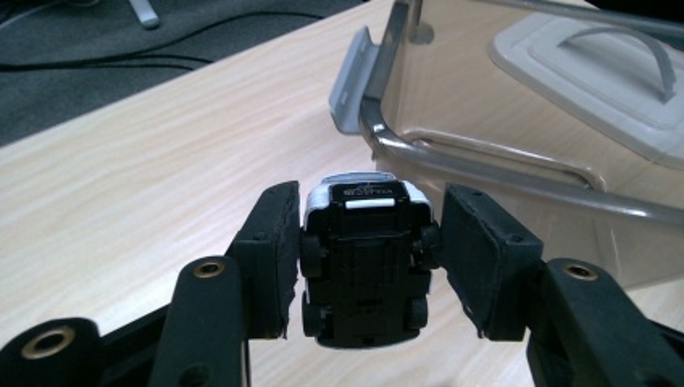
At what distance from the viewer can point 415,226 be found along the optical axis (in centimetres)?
10.3

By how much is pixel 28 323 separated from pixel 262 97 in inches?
10.31

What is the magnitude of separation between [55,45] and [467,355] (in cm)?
178.7

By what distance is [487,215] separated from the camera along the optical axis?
8.2 centimetres

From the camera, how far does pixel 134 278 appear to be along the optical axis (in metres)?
0.258

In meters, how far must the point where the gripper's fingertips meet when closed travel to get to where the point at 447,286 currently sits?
0.176

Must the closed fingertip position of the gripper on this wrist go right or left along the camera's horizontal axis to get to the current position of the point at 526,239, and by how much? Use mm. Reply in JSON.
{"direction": "right", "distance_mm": 28}

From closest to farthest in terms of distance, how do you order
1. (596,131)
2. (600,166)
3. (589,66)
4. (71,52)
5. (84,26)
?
(600,166) < (596,131) < (589,66) < (71,52) < (84,26)

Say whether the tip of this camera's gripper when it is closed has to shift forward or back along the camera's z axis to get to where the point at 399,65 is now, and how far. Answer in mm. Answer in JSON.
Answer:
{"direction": "forward", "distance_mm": 132}

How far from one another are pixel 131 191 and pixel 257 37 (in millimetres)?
1310

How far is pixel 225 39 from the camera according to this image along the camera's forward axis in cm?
142.0

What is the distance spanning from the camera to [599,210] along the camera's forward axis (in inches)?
5.91

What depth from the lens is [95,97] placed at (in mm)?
1221

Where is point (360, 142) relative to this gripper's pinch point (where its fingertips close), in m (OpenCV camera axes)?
(0.009, -0.054, 0.220)

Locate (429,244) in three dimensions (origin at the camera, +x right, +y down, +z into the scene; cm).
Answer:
(2.6, 1.5, 9.9)

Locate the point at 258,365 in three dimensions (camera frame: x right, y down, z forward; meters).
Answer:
(-0.054, 0.114, 0.229)

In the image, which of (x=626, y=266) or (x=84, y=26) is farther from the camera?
(x=84, y=26)

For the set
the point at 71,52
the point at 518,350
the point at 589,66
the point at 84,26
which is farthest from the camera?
the point at 84,26

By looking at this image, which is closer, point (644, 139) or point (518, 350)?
point (518, 350)

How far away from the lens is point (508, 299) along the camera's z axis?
0.074 m

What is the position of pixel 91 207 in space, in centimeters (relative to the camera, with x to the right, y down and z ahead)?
(-20.7, 1.2, 28.8)

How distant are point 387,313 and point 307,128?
25.6 cm

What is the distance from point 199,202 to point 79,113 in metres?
1.204

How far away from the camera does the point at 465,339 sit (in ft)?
0.794

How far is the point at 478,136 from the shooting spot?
341 millimetres

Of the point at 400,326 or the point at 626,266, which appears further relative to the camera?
the point at 626,266

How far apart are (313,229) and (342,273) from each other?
1.5cm
